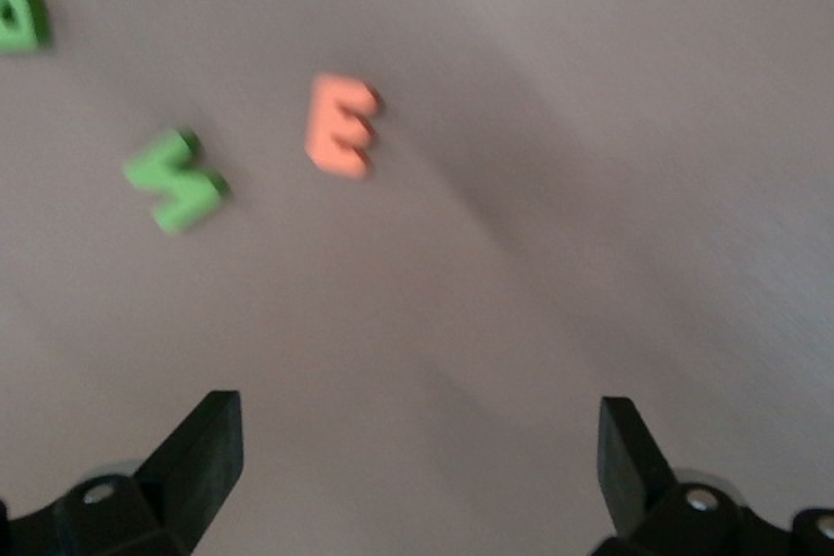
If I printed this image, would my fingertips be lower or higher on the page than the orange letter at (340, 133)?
lower
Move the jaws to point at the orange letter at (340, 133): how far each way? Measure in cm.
left: 3.2, up: 8.0
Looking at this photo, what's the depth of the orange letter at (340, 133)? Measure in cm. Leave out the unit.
21.7
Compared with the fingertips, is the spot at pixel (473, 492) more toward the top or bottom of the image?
bottom
